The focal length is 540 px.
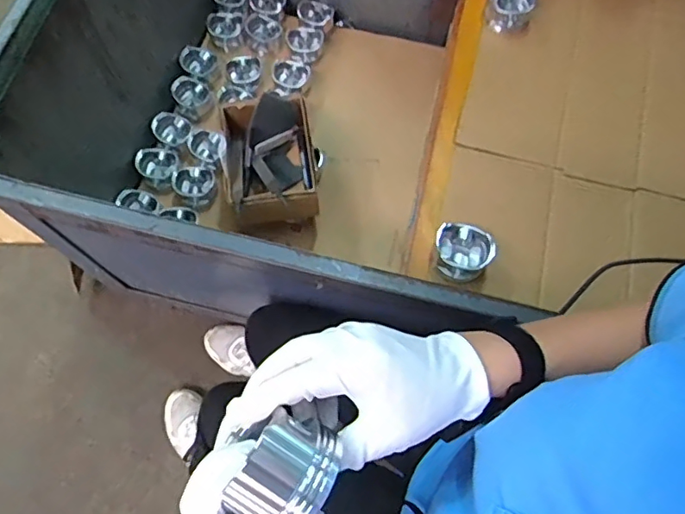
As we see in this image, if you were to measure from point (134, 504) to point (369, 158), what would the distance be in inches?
32.90

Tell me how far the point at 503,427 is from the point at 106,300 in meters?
1.059

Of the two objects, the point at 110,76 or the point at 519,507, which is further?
the point at 110,76

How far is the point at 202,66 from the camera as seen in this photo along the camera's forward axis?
1065 mm

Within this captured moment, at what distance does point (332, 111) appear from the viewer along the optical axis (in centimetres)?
108.8

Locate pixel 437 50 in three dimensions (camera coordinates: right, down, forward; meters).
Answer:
(0.203, -0.440, 1.148)

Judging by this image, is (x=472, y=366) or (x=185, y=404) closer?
(x=472, y=366)

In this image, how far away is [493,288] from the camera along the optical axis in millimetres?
733

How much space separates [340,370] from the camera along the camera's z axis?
341 millimetres

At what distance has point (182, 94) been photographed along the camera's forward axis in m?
1.042

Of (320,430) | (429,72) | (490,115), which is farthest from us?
(429,72)

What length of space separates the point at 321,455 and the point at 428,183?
1.722 feet

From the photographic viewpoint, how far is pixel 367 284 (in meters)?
0.541

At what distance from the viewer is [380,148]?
1091 mm

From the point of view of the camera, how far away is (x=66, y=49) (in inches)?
29.40

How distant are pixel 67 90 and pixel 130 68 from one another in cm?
16.6

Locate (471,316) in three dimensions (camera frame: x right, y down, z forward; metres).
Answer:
(0.129, 0.060, 0.541)

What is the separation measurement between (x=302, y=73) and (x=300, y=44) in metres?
0.069

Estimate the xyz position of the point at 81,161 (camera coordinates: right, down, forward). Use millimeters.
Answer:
(-400, -146, 826)

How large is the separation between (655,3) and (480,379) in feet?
2.802

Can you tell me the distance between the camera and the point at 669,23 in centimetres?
89.5

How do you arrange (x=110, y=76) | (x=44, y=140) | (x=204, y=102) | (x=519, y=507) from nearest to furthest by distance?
(x=519, y=507)
(x=44, y=140)
(x=110, y=76)
(x=204, y=102)
